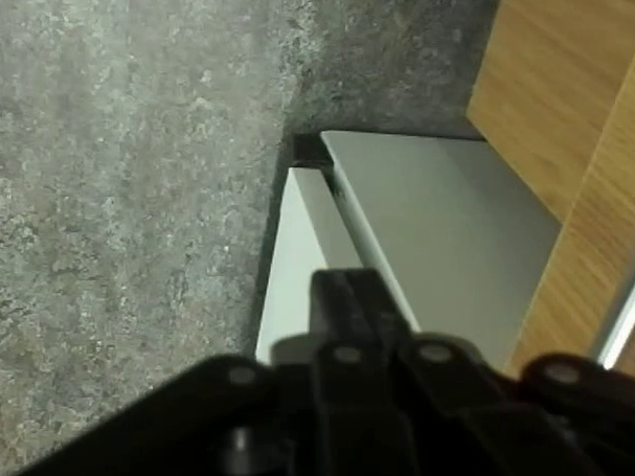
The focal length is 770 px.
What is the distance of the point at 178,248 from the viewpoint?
3.445ft

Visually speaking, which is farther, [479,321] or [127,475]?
[479,321]

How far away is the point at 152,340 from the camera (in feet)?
3.70

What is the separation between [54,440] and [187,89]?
0.64 m

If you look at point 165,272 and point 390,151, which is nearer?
point 390,151

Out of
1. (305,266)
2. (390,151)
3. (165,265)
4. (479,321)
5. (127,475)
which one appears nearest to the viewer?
(127,475)

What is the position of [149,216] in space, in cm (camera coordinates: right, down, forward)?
(-22.8, -3.0, 101.9)

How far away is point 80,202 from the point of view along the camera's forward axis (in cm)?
99.3

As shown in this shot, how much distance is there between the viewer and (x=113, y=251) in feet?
3.41

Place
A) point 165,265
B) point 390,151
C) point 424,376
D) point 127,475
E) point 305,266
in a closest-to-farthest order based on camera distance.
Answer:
1. point 127,475
2. point 424,376
3. point 305,266
4. point 390,151
5. point 165,265

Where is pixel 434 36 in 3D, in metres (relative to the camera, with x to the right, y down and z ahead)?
(0.137, -0.243, 0.948)

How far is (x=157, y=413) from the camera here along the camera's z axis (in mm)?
109

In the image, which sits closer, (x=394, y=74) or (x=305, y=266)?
(x=305, y=266)

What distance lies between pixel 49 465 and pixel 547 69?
2.316 ft

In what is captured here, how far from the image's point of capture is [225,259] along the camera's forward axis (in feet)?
3.51

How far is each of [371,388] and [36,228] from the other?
0.97m

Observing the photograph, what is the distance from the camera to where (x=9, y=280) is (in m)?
1.04

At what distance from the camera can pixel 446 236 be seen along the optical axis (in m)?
0.80

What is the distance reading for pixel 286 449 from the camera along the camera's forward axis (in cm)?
12.5

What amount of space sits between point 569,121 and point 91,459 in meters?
0.66

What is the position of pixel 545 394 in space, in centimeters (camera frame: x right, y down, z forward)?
(3.4, 2.4, 12.4)

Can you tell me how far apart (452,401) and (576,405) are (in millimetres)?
18

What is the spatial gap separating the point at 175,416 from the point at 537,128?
686 millimetres
